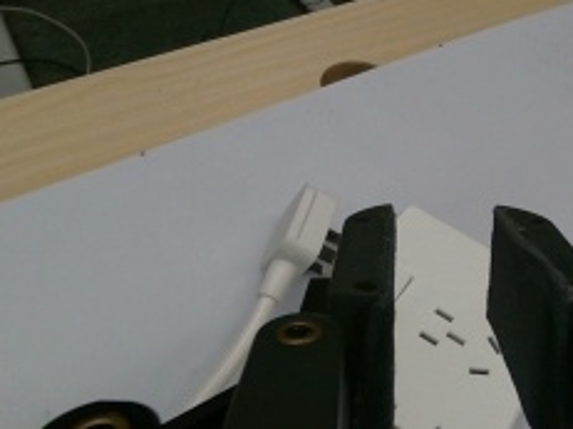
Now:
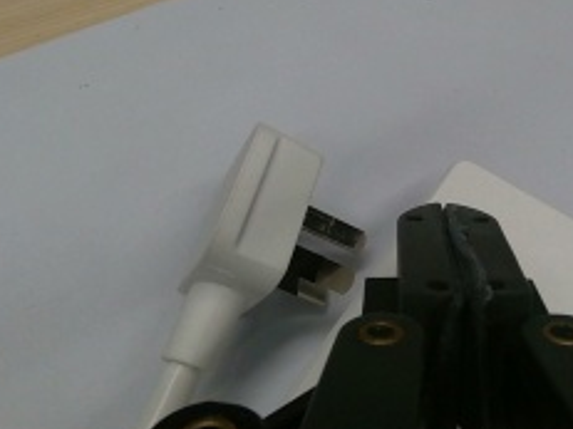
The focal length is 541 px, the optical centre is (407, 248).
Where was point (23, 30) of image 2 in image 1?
[156, 130]
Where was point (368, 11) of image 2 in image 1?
[364, 121]
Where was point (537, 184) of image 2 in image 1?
[458, 222]
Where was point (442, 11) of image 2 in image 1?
[409, 121]
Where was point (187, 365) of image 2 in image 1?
[272, 298]
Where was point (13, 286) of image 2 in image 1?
[171, 268]
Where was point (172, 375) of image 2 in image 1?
[262, 304]
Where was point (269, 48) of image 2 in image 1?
[305, 143]
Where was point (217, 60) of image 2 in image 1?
[275, 150]
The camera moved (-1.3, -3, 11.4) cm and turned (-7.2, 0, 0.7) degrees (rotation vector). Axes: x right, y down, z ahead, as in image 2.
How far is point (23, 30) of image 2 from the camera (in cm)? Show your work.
Same point in image 1: (156, 130)
Lens distortion: small
Without the rotation = (156, 130) rotated by (7.2, 0, -0.7) degrees = (145, 60)
Shift in x = 145 - 23 = 122 px
Pixels from centre = 145 - 407 = -262 px
Depth = (focal length * move right - pixels from centre * move ahead) / shift = (541 * (-1.3) - (-262) * 11.4) / 122 = (-703.3 - (-2986.8)) / 122 = 2283.5 / 122 = 18.7 cm
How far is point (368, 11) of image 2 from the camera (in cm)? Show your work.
Same point in image 1: (364, 121)
Lens distortion: small
Without the rotation = (364, 121) rotated by (7.2, 0, -0.7) degrees = (360, 47)
Shift in y = 47 - 11 = 36 px
Pixels from centre = 47 - 248 = -201 px
Depth = (focal length * move down - pixels from centre * move ahead) / shift = (541 * (-3) - (-201) * 11.4) / 36 = (-1623 - (-2291.4)) / 36 = 668.4 / 36 = 18.6 cm
